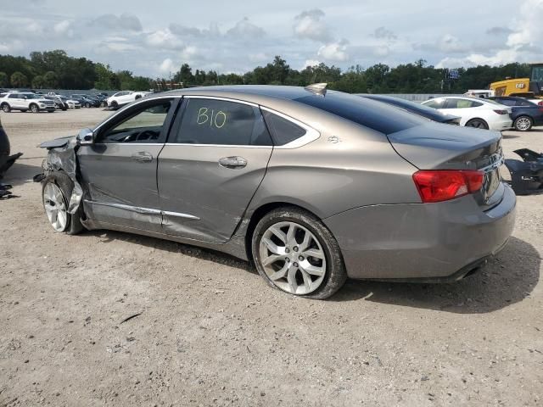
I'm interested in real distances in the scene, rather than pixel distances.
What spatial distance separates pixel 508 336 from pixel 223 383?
1.86 meters

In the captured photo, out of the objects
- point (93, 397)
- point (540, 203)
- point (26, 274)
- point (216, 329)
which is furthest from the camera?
point (540, 203)

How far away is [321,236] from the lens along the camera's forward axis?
11.0 ft

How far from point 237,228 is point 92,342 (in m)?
1.37

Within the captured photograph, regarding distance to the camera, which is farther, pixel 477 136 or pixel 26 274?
pixel 26 274

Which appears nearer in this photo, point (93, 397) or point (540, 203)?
point (93, 397)

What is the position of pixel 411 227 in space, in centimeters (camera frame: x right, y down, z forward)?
(91, 16, 302)

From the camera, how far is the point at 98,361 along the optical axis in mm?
2877

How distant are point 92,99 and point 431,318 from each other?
55351 mm

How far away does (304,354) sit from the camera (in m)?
2.90

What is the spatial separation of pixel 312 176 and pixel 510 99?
60.4 ft

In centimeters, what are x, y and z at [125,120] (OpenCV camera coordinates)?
(-145, -82, 464)

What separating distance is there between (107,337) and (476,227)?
2555 millimetres

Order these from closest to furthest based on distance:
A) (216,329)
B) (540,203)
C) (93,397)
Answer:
(93,397) → (216,329) → (540,203)

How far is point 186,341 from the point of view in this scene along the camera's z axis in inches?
121

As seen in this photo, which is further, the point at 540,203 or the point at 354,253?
the point at 540,203

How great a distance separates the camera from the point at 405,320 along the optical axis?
3.29 meters

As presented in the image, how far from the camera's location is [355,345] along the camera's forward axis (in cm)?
299

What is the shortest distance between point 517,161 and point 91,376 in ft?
21.7

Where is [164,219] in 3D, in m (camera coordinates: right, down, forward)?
(-0.98, 0.14, 4.24)

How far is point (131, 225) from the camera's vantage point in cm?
455

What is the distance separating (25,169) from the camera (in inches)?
381

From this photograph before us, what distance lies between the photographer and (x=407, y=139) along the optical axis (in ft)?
10.6
